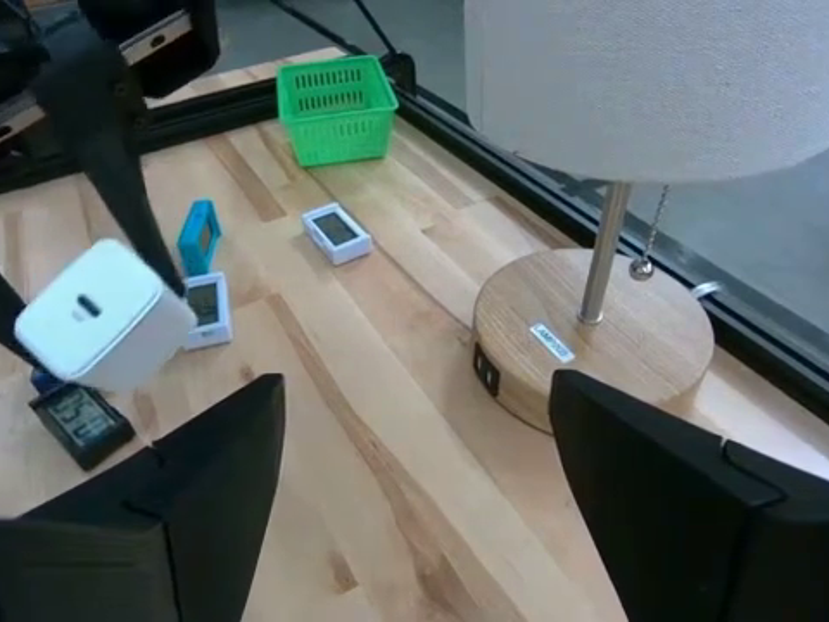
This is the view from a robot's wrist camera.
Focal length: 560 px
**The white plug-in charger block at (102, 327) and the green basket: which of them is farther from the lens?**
The green basket.

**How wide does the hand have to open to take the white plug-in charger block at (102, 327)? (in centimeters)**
Approx. 3.9 centimeters.

